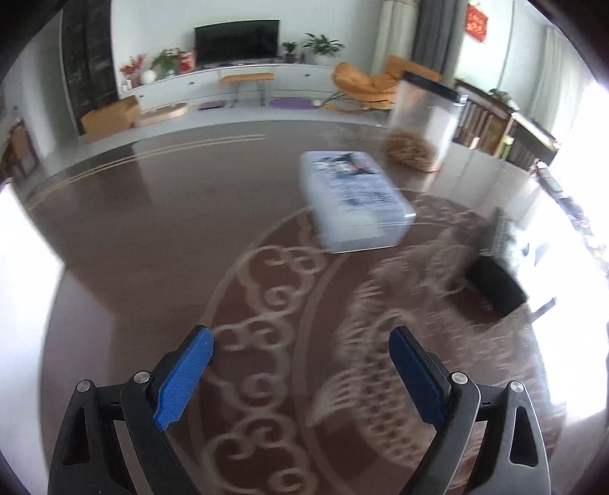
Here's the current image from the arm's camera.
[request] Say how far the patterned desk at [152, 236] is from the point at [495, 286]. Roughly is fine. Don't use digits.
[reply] twenty-six centimetres
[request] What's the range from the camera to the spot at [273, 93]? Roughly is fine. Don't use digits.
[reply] one hundred eighty-seven centimetres
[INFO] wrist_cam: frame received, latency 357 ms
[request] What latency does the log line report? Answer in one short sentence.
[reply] The reported latency is 357 ms.
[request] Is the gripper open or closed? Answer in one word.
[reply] Open
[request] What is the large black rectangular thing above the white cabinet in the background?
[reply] It is a flat-screen television.
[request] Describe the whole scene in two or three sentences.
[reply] A dark, glossy table with an ornate pale pattern holds a whitish box-shaped item, a clear container with a dark lid, and a black object. Two gripper fingers with blue pads reach in from the bottom of the view. Behind the table is a living area with a television on a white cabinet, some plants and an orange chair.
